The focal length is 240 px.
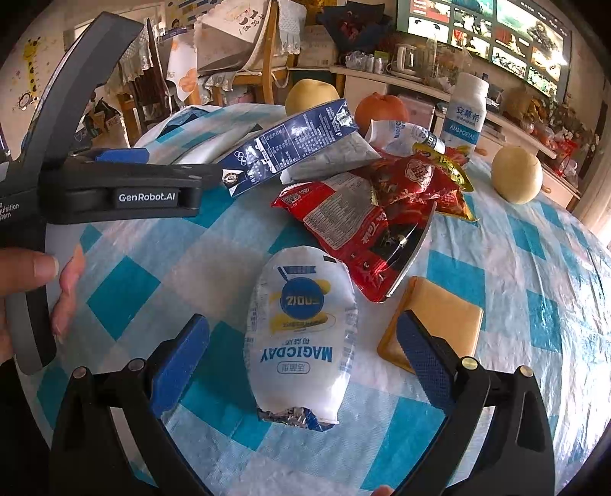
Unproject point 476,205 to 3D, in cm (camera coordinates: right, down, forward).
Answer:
(19.4, -4.8, 20.5)

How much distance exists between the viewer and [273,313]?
0.12 meters

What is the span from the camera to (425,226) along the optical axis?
0.447 feet

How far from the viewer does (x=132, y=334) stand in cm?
11.6

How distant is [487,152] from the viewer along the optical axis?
913 mm

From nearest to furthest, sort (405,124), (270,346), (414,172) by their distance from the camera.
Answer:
(270,346), (414,172), (405,124)

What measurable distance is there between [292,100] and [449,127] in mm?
208

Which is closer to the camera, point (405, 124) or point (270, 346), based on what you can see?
point (270, 346)

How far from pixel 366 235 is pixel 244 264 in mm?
84

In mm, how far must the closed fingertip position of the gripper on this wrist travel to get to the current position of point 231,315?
43

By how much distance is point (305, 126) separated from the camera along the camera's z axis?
0.17 metres

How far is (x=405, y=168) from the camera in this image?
15.8 cm

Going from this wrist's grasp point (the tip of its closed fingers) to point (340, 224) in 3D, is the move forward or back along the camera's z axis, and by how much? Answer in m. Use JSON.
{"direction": "forward", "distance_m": 0.036}

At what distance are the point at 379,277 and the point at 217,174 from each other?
0.416 ft

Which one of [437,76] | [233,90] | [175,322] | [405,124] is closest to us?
[175,322]

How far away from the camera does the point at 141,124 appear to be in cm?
118.4

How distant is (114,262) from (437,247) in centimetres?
26.9

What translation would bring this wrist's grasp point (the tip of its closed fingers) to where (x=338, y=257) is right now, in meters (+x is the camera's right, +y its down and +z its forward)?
(0.022, -0.031, 0.020)

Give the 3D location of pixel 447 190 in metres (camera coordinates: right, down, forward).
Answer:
(0.109, -0.044, 0.148)

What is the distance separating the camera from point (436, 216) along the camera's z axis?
19.1 centimetres

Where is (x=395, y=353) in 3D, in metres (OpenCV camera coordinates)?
(0.050, 0.056, 0.109)

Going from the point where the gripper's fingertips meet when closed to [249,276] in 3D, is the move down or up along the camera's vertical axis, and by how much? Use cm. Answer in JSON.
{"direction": "up", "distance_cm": 1.9}

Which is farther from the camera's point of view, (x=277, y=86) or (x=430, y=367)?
(x=277, y=86)

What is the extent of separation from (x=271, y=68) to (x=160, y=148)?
3.765 ft

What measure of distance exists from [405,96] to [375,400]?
53.26 inches

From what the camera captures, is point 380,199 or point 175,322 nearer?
point 175,322

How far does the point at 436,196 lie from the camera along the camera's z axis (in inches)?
6.01
